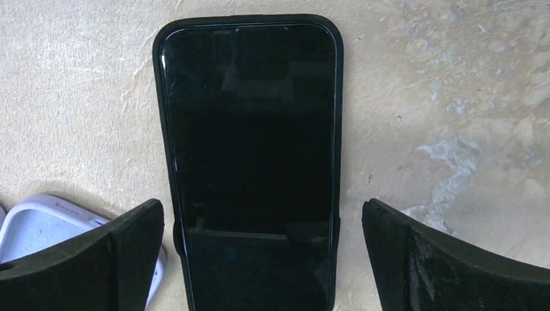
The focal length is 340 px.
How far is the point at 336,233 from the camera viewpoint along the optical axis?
6.26 inches

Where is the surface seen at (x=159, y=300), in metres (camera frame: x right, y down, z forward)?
(-0.063, 0.080, 0.179)

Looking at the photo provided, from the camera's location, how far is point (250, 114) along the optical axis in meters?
0.140

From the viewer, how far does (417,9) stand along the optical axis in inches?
5.66

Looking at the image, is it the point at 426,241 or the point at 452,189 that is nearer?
the point at 426,241

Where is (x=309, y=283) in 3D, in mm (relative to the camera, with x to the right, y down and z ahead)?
(17, 64, 166)

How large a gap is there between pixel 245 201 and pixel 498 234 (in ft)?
0.448

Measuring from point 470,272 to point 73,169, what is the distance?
0.525 feet

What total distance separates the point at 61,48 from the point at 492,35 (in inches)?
7.21

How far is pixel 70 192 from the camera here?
15.7cm

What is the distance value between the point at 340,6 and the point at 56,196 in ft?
0.510

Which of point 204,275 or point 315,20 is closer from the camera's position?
point 315,20

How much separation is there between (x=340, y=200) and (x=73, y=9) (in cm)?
14.3

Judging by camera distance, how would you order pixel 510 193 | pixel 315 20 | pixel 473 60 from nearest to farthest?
pixel 315 20 → pixel 473 60 → pixel 510 193

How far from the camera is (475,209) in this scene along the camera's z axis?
173mm

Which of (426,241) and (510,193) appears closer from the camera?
(426,241)

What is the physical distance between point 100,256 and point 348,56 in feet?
0.396

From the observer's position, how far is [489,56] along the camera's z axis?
0.496ft

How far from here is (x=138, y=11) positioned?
0.450ft

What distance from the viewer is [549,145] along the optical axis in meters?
0.165

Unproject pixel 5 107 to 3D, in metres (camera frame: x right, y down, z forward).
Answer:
(-0.118, -0.021, 0.144)

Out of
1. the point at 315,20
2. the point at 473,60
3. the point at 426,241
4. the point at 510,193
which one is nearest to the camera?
the point at 426,241

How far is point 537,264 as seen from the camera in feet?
0.610
